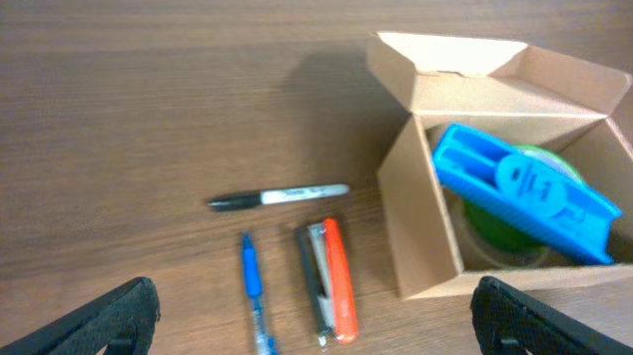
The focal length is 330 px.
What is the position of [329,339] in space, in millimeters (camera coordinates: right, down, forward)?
(11, 135, 269)

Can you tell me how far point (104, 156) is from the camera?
32.2cm

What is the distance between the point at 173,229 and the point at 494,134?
0.309 meters

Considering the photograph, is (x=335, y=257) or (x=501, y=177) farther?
(x=335, y=257)

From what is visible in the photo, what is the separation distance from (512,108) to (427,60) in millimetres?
122

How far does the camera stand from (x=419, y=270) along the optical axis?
25.8cm

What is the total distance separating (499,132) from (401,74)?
0.108m

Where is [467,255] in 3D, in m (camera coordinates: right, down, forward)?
(0.145, 0.075, 0.308)

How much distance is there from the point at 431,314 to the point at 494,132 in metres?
0.175

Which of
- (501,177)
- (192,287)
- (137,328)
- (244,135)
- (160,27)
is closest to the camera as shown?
(137,328)

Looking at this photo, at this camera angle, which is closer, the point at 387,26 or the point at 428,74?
the point at 428,74

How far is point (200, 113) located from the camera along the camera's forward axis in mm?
361

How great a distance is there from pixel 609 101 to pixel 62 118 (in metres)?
0.540

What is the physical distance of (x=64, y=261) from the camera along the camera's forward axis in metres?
0.271

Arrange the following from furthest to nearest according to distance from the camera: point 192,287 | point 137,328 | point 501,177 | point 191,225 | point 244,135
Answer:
point 244,135
point 191,225
point 192,287
point 501,177
point 137,328

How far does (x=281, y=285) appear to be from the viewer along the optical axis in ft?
0.935

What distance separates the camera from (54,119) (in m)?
0.334

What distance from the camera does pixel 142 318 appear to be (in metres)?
0.088

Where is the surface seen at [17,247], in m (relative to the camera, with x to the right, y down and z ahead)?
(-0.252, 0.059, 0.272)

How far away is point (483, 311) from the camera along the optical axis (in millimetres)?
89

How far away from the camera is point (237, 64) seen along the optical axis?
0.403 m

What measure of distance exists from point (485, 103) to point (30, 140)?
441 mm

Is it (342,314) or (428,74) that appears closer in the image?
(342,314)
